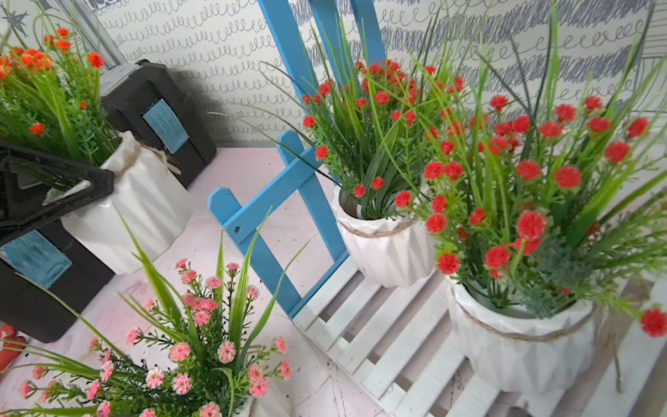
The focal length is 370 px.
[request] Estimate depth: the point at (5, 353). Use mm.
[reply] 485
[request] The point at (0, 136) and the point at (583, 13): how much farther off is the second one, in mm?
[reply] 149
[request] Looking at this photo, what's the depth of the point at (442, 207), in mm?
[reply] 187
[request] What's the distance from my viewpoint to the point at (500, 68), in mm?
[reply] 432
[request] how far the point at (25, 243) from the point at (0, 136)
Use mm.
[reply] 284
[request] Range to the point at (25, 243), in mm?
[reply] 431
